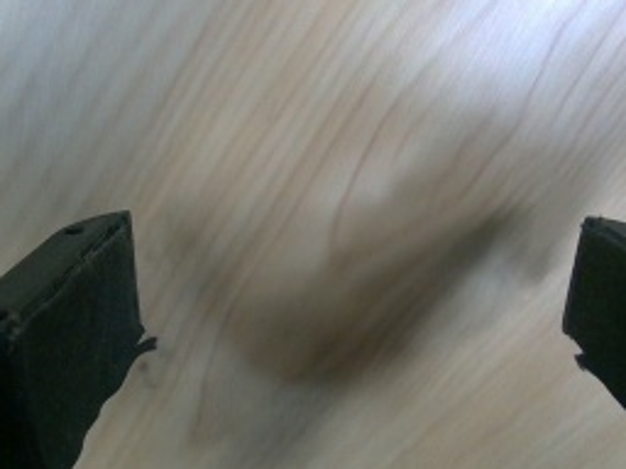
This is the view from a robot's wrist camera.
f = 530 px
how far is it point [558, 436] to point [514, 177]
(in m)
0.069
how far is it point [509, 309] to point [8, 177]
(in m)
0.111
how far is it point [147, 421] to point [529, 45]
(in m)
0.118
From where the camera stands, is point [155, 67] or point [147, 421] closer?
point [155, 67]
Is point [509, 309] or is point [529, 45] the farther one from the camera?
point [509, 309]
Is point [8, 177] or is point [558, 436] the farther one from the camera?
point [558, 436]
